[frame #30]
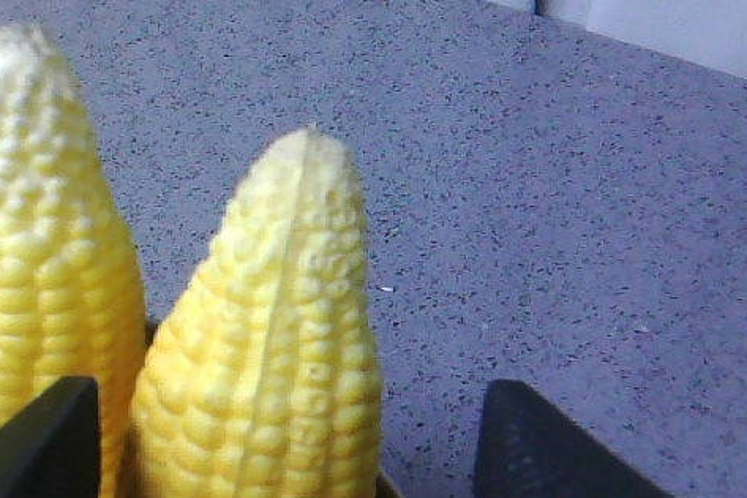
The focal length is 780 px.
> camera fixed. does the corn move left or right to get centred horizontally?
Right.
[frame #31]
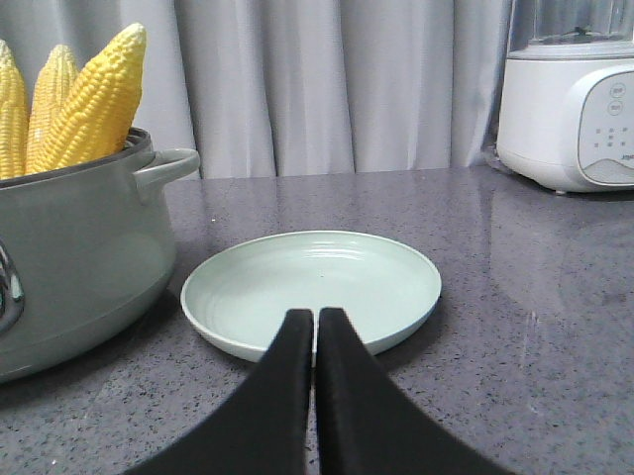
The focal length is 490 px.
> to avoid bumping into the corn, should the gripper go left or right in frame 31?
Right.
